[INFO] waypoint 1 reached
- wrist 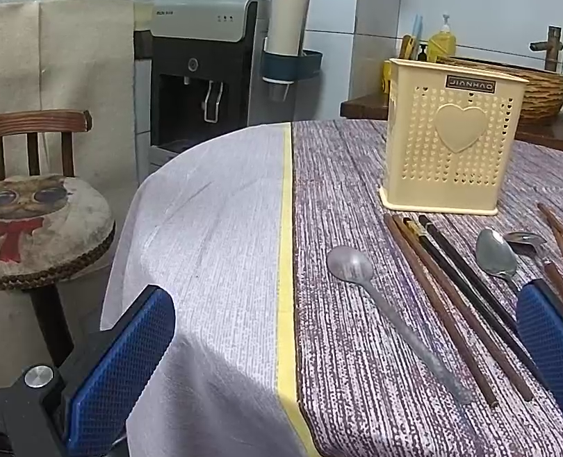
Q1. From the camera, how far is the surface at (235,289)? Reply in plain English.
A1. 30.1 cm from the camera.

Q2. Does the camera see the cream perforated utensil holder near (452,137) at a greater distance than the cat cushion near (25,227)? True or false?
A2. False.

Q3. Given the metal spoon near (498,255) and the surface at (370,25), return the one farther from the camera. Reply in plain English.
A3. Looks like the surface at (370,25).

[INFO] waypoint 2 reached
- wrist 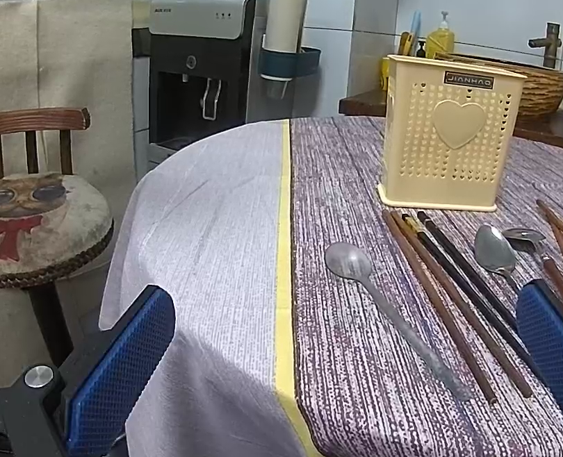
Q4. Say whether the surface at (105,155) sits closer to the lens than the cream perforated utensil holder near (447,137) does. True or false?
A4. False.

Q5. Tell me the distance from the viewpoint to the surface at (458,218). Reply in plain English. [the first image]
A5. Its depth is about 41.9 cm.

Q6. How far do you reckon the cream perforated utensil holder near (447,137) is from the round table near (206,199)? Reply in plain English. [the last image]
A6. Approximately 25.3 cm.

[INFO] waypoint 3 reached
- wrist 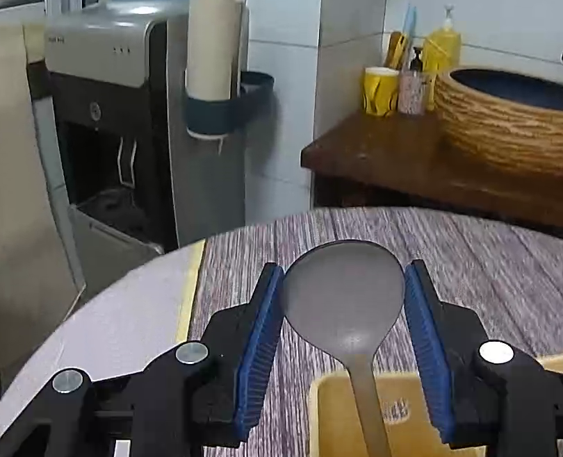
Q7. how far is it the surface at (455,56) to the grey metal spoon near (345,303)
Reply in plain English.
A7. roughly 99.1 cm

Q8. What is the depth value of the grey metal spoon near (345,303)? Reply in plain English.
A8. Maybe 11.6 cm.

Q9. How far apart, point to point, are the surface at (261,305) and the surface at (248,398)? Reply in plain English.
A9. About 3.0 cm apart.

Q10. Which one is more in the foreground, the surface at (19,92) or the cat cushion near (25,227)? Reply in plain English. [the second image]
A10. The cat cushion near (25,227) is closer to the camera.

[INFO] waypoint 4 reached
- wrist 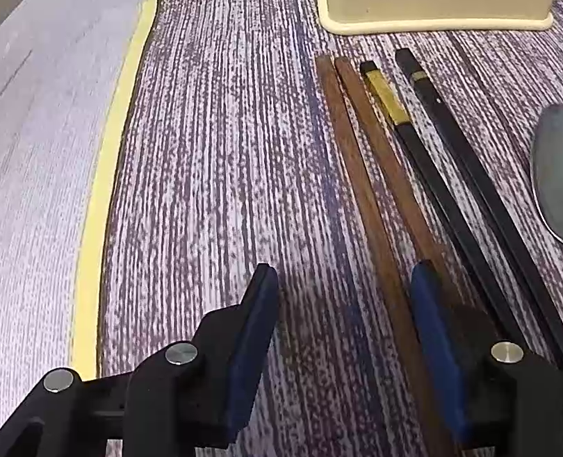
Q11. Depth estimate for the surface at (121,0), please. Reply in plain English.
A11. Roughly 24.7 cm from the viewpoint.

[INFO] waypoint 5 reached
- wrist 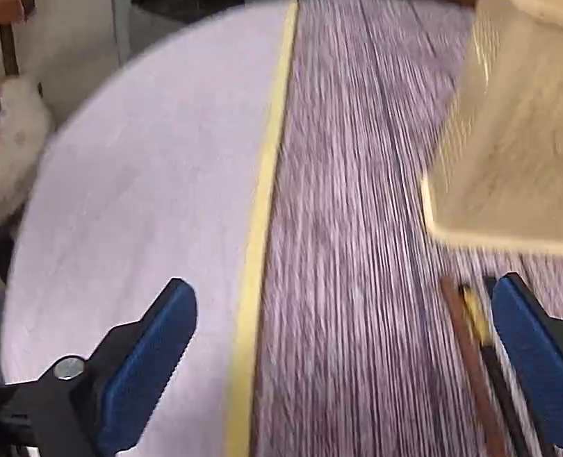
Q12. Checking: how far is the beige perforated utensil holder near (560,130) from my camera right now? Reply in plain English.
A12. The beige perforated utensil holder near (560,130) sits about 17.0 cm away.

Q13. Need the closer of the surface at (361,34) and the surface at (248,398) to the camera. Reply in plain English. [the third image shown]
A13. It looks like the surface at (248,398) is nearer.

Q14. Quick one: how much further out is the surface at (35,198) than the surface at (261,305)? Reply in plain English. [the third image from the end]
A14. Approximately 71.2 cm.

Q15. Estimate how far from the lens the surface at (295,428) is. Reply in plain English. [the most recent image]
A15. Maybe 17.5 cm.

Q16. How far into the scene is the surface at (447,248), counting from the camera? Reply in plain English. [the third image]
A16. 50.4 cm, roughly.

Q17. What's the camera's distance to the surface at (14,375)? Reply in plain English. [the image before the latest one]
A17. About 12.7 cm.

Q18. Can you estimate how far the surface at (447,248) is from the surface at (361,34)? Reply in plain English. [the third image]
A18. Somewhere around 60.7 cm.

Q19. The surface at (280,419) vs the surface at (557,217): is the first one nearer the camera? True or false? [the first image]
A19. True.

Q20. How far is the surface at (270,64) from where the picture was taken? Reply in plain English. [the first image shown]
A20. It's roughly 94.5 cm from the lens.

